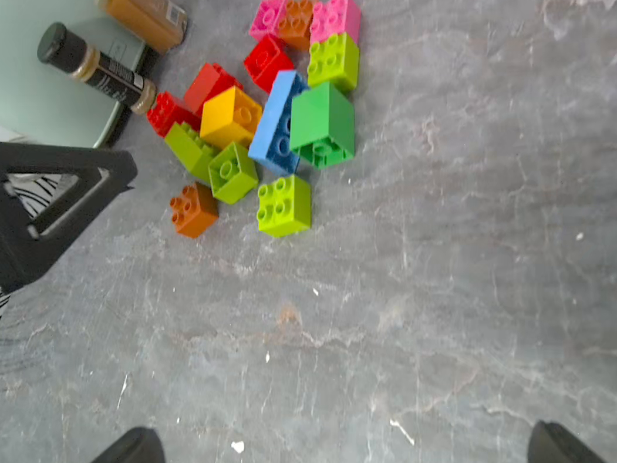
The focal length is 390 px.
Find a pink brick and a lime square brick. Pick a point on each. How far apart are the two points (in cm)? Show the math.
Pink brick: at (339, 12), depth ≈ 29.3 cm
Lime square brick: at (283, 217), depth ≈ 26.3 cm
Difference in the image plane ≈ 14.7 cm
Depth difference = 29.3 − 26.3 = 3.0 cm
Total distance = √(difference in the image plane² + depth difference²) = √(14.7² + 3.0²) = 15.0 cm
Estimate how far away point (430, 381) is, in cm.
20.0
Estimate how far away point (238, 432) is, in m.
0.257
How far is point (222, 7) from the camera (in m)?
0.433
